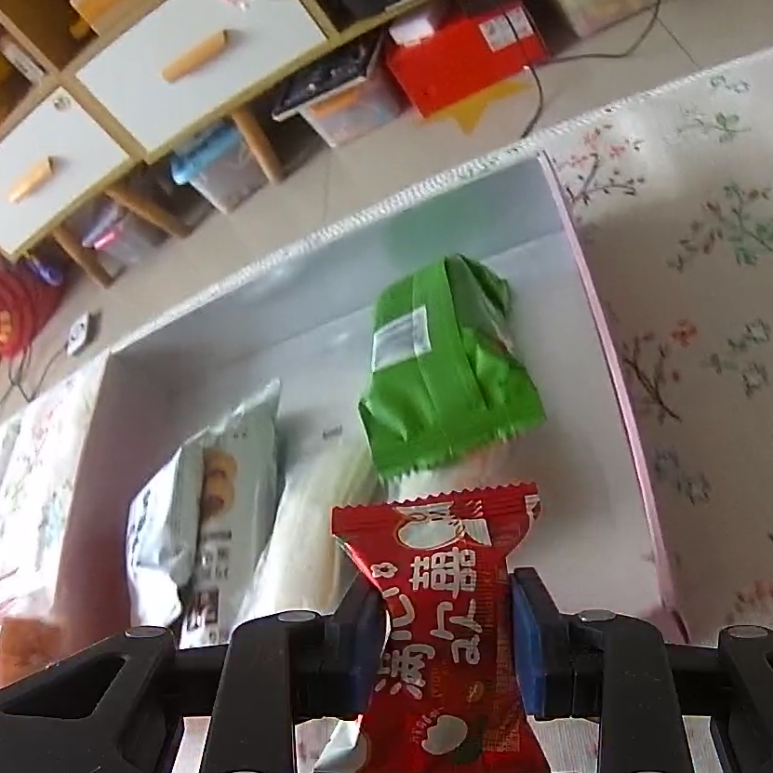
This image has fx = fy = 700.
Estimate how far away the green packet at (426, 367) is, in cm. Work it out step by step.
Actual size ≈ 4.6 cm
Opposite edges: (367, 384), (508, 344)
Apparent size = sqrt((508 - 367)^2 + (384 - 344)^2) = 147 px
Distance = focal length * actual size / apparent size = 700 * 4.6 / 147 = 21.9 cm
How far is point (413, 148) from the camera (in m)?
0.997
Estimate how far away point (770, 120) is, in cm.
28.1
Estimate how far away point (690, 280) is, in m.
0.260
